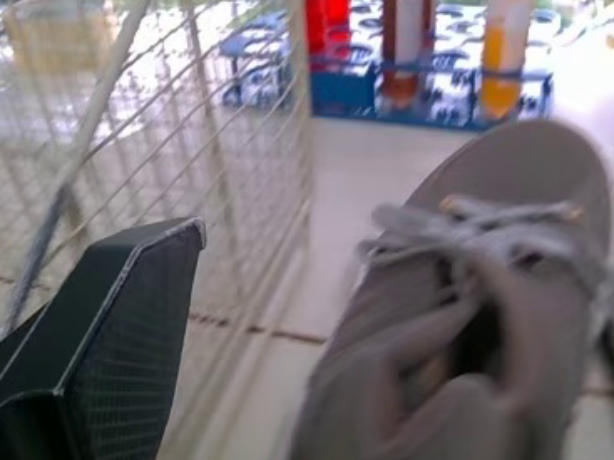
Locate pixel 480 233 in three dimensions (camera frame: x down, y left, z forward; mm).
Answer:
(1, -48, 179)

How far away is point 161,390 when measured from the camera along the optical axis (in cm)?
8.4

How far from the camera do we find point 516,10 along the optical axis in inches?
17.17

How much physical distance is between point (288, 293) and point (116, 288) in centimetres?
20.1

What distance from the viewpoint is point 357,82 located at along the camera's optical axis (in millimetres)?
425

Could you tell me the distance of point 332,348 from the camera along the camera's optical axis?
15.6 centimetres

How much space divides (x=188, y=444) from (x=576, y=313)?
13.7 centimetres

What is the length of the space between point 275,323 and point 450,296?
0.369 ft

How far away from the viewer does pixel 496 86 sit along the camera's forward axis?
42.7 cm

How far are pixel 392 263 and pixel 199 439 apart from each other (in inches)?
3.95

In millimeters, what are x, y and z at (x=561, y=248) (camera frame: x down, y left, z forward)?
(5, -67, 168)

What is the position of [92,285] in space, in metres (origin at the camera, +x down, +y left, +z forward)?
(0.006, 0.024, 0.074)

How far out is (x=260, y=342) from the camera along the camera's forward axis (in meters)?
0.256

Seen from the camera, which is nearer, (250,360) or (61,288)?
(61,288)

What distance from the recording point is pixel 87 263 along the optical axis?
0.079 meters

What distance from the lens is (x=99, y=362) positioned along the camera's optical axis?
0.068 meters

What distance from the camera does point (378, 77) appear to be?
0.434 m
